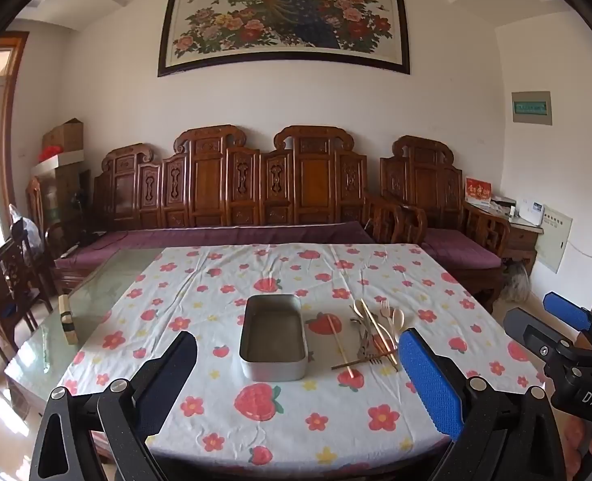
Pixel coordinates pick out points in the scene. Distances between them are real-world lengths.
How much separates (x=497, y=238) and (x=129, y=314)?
1.868 metres

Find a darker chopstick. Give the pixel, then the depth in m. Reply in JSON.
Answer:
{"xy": [364, 360], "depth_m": 0.432}

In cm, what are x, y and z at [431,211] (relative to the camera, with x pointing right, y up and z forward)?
(97.4, 22.3, 160.6)

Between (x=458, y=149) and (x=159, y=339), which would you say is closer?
(x=159, y=339)

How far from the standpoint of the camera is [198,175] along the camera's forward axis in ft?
5.109

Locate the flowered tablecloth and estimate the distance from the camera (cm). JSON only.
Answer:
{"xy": [258, 428], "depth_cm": 30.2}

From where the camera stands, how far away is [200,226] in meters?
1.595

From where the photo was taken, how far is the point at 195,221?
1597 millimetres

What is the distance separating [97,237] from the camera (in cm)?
140.8

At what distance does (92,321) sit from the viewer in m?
0.492

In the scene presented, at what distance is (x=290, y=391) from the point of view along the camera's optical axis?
37.5 centimetres

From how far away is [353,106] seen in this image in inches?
59.07

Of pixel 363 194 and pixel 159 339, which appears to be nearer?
pixel 159 339

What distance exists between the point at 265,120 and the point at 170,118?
27.56 inches

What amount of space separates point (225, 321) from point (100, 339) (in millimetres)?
339

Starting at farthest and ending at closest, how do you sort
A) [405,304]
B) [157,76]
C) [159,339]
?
1. [157,76]
2. [405,304]
3. [159,339]

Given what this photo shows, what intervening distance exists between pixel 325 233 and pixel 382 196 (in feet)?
1.607

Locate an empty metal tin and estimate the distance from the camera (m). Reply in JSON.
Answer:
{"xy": [273, 365], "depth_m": 0.376}

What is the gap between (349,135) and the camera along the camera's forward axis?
5.003ft

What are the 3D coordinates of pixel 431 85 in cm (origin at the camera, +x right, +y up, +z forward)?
(100.2, 119.4, 141.9)
